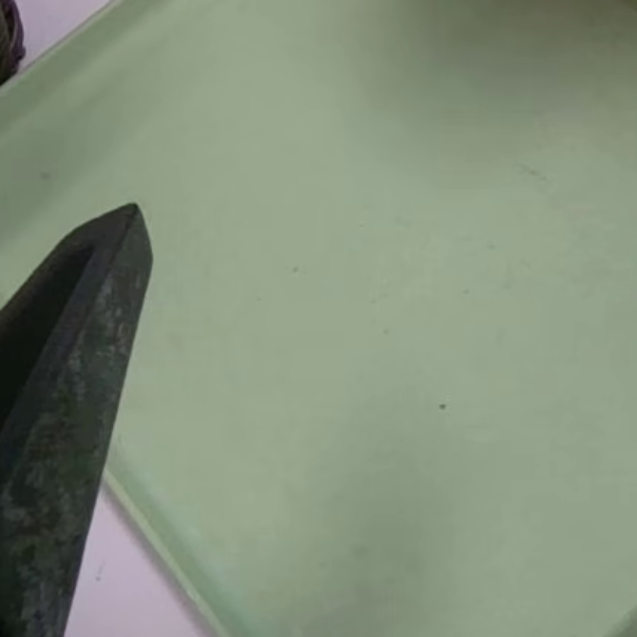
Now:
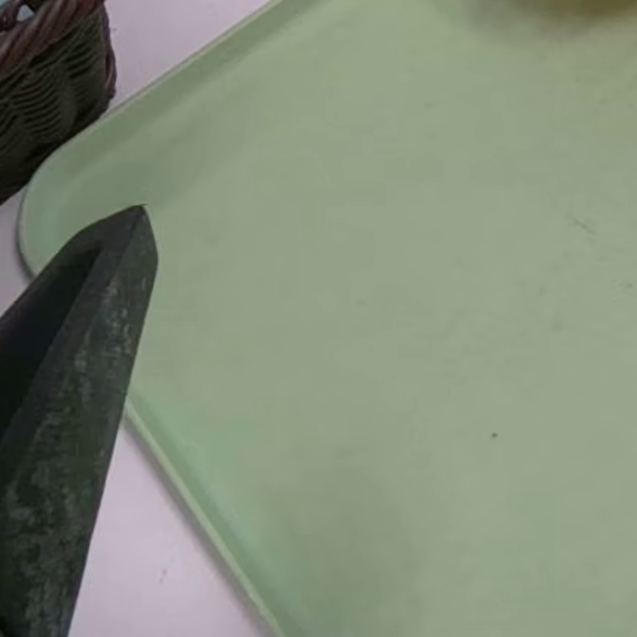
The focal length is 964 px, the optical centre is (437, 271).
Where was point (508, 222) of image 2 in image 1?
[452, 174]
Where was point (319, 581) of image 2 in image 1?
[263, 570]
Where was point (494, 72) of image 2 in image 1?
[433, 9]
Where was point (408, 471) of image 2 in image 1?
[354, 448]
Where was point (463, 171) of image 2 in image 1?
[403, 121]
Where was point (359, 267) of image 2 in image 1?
[294, 230]
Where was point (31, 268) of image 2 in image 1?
out of view
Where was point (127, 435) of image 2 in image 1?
hidden
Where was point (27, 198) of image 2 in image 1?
out of view
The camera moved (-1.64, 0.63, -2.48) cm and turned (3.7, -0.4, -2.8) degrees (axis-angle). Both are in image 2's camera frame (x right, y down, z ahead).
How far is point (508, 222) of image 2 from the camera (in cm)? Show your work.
In image 1: (452, 174)
Lens distortion: small
With the camera's turn undone = (452, 174) rotated by (-3.7, 0.4, 2.8) degrees = (462, 238)
Shift in x = 462 - 508 = -46 px
Pixels from centre = 462 - 437 = 25 px
Depth = (focal length · move right - pixels from centre · move ahead) / shift = (964 · (-1.64) - 25 · (-2.48)) / (-46) = (-1580.96 - (-62)) / (-46) = -1518.96 / (-46) = 33.0 cm
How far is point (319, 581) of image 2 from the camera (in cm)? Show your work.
In image 1: (263, 570)
Lens distortion: small
With the camera's turn undone = (263, 570) rotated by (-3.7, 0.4, 2.8) degrees = (250, 630)
Shift in x = 250 - 319 = -69 px
Pixels from centre = 250 - 437 = -187 px
Depth = (focal length · move right - pixels from centre · move ahead) / shift = (964 · (-1.64) - (-187) · (-2.48)) / (-69) = (-1580.96 - 463.76) / (-69) = -2044.72 / (-69) = 29.6 cm
